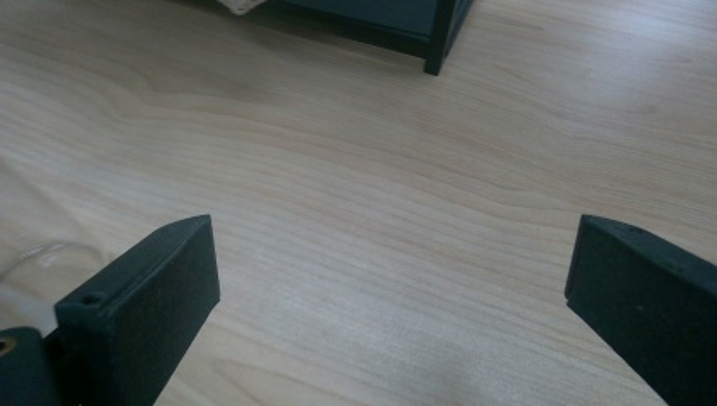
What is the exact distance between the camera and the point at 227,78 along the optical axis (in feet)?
0.74

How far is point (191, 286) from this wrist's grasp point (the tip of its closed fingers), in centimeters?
5.8

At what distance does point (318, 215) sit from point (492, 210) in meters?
0.08

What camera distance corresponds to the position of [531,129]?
8.09 inches

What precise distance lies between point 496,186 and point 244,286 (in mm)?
129

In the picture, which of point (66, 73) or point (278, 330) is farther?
point (66, 73)

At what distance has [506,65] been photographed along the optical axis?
0.24 meters

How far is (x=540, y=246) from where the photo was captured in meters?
0.17

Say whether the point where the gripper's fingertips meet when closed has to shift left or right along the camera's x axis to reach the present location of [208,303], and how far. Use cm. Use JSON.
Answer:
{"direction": "left", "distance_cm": 4.2}

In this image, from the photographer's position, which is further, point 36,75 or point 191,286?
point 36,75

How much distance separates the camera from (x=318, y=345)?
14.4 cm

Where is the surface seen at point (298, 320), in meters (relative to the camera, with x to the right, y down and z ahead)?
(-0.024, 0.048, 0.149)

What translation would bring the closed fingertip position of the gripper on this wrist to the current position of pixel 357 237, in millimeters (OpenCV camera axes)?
(-9, 10, 57)

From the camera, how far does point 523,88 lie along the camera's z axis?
8.79 inches

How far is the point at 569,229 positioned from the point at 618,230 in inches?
4.33

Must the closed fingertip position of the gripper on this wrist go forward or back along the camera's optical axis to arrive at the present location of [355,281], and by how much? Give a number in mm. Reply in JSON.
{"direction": "forward", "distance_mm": 46}

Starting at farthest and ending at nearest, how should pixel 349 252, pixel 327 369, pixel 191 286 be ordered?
pixel 349 252, pixel 327 369, pixel 191 286

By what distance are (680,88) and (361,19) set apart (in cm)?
20.2

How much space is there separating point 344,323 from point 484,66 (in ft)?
0.60

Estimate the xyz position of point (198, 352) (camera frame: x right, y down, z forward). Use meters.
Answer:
(-0.062, 0.058, 0.142)

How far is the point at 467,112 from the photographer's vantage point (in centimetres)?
21.2

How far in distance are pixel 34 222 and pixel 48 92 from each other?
9.5 cm

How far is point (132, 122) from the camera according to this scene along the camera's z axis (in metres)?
0.21

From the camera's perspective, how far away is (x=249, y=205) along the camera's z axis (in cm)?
17.8

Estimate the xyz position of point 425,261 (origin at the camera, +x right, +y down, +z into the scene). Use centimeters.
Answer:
(3.0, 2.6, 16.3)

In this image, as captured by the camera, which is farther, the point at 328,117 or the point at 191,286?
the point at 328,117

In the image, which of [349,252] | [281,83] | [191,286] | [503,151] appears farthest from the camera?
[281,83]
